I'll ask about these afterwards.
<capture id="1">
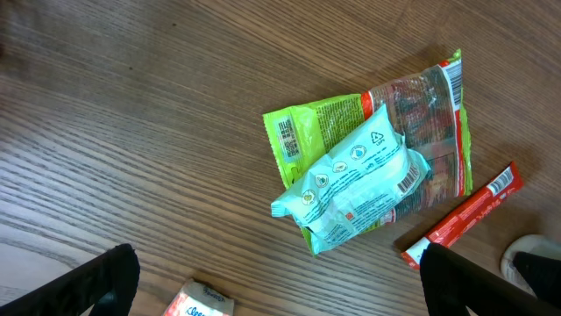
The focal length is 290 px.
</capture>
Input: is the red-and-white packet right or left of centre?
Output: right
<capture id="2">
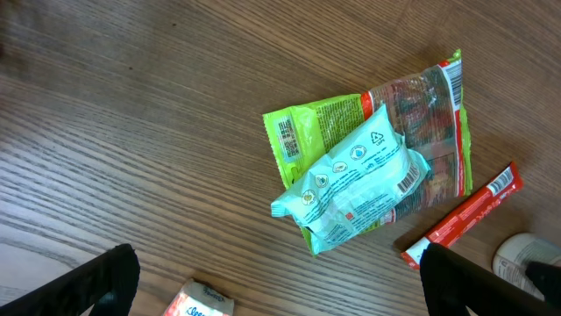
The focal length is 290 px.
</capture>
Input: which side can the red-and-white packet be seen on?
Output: right
